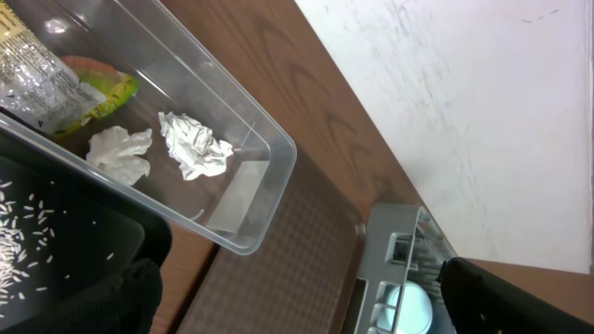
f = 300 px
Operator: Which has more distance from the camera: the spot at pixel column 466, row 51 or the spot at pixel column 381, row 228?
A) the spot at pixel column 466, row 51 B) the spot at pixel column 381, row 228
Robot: B
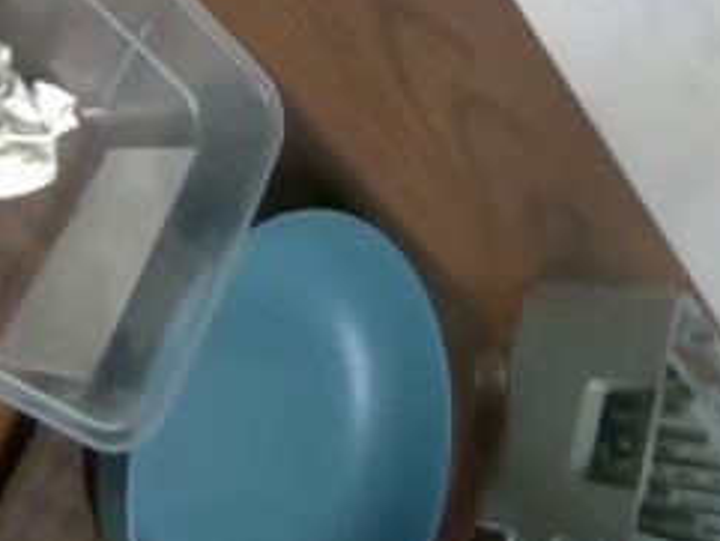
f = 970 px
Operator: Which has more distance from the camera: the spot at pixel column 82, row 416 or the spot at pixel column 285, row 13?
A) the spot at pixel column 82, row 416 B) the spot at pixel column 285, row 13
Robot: B
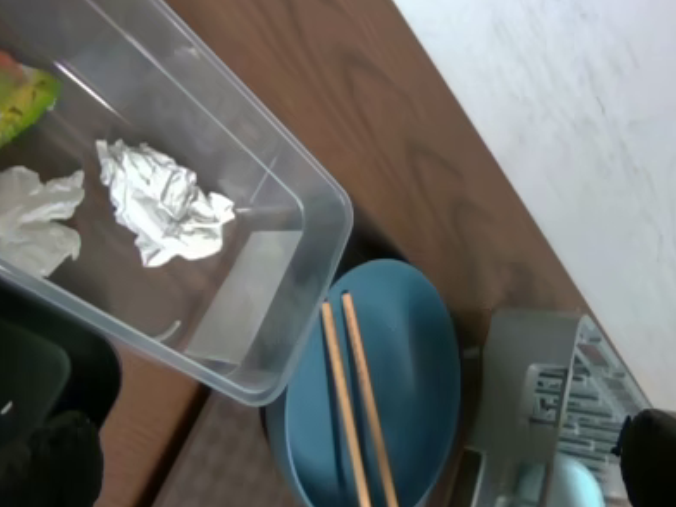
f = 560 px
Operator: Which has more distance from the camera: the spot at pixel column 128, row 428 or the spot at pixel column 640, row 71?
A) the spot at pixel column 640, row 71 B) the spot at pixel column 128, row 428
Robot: A
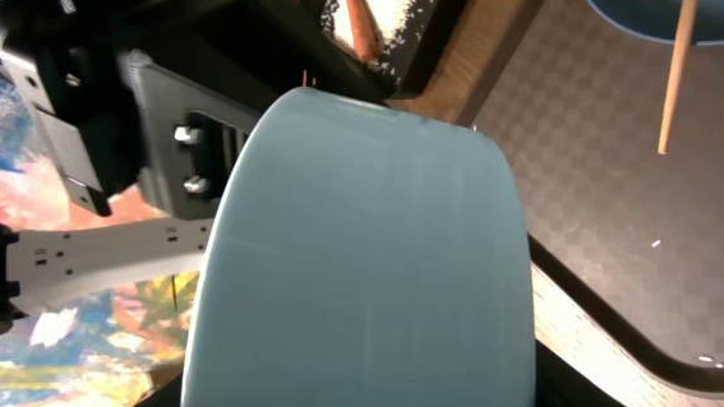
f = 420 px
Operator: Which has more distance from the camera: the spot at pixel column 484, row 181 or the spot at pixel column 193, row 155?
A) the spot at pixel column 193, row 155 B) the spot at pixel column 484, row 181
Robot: A
